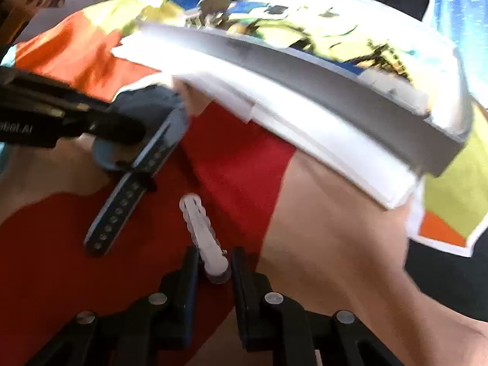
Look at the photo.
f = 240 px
Query: Does moving the watch to the image centre require decreasing its x-coordinate?
Result: no
Query: If you spun the picture half a turn, which of the watch or the white hair clip would sit higher in the frame?
Result: the white hair clip
